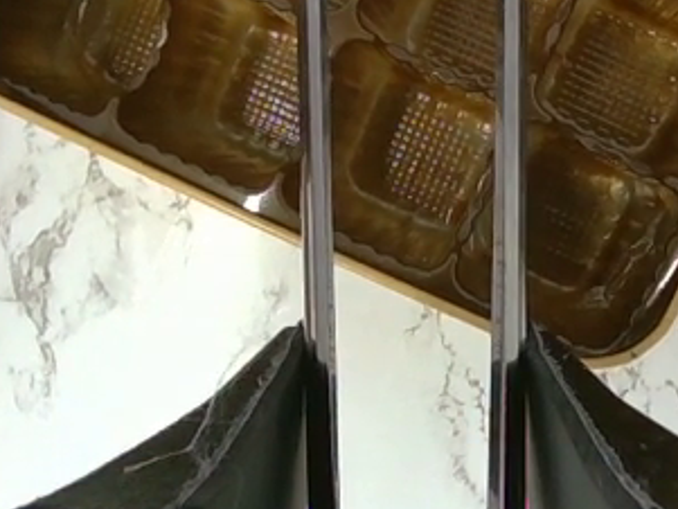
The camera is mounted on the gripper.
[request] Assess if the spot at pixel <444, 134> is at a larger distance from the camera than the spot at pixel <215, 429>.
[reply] Yes
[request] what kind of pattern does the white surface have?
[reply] grey marble veining
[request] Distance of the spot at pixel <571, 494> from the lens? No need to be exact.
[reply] ~0.09 m
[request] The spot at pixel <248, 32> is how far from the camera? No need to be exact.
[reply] ~0.25 m
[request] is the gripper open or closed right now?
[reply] the gripper is open, with a gap between its two fingers.
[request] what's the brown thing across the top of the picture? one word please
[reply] tray
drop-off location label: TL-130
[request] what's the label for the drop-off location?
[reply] the drop-off location label is TL-130.
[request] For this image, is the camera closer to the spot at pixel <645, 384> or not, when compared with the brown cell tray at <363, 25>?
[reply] No
